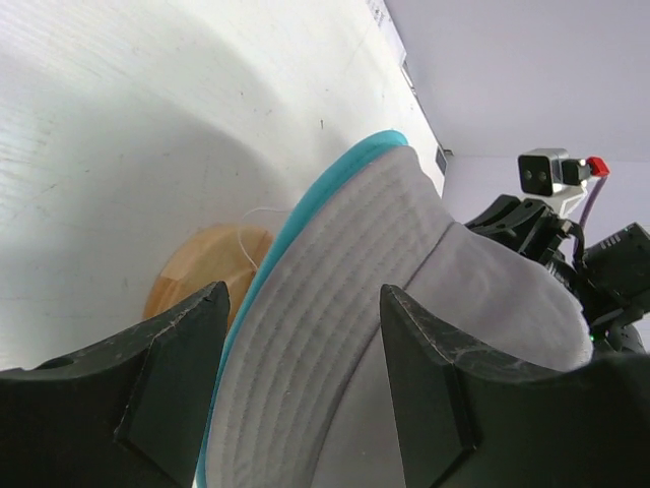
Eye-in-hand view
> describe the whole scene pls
A grey fabric hat with a stitched brim and teal edging fills the middle of the view, with two black gripper fingers in front of it. Behind it is a white tabletop with a round wooden piece partly hidden by the hat. At the right is black robot hardware with a red connector and a cable, against a pale wall.
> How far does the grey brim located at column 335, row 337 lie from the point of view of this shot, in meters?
0.180 m.
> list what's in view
hat, round wooden piece, white table, black gripper fingers, black robot hardware, red connector, cable, pale wall
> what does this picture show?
A wrist-camera view of black gripper fingers at a grey hat with a teal edge, over a white table with a round wooden piece on it.
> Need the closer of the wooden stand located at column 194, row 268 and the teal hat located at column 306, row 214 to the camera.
The teal hat.
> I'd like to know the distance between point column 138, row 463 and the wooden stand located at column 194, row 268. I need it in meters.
0.189 m.
